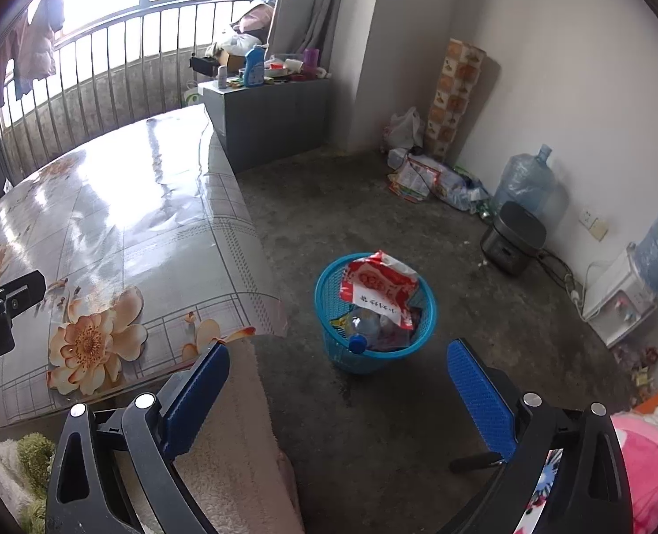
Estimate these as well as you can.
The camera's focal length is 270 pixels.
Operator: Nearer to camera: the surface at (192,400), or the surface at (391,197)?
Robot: the surface at (192,400)
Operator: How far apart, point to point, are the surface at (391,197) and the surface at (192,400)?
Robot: approx. 116.3 cm
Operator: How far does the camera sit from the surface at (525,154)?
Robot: approx. 92.6 cm
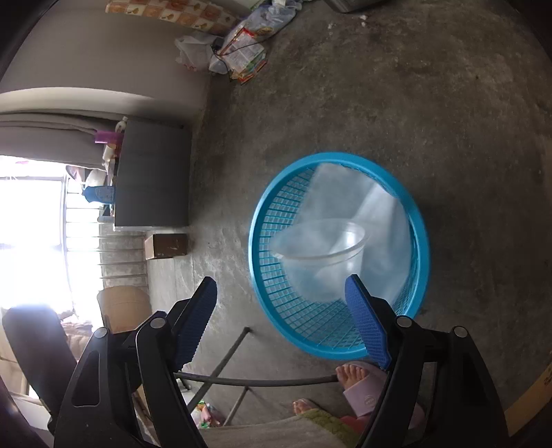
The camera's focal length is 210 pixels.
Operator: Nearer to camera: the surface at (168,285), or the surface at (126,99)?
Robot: the surface at (126,99)
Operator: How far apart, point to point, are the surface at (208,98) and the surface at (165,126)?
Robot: approx. 27.4 cm
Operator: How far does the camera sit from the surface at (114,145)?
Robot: approx. 75.1 cm
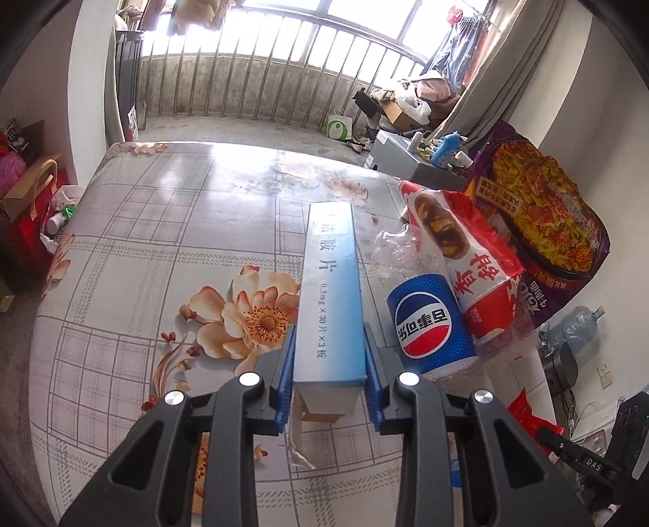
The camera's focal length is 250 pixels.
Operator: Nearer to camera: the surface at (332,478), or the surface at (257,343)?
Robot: the surface at (332,478)
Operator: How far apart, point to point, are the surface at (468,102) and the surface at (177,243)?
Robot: approx. 147.5 cm
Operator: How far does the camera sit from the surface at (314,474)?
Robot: approx. 12.6 cm
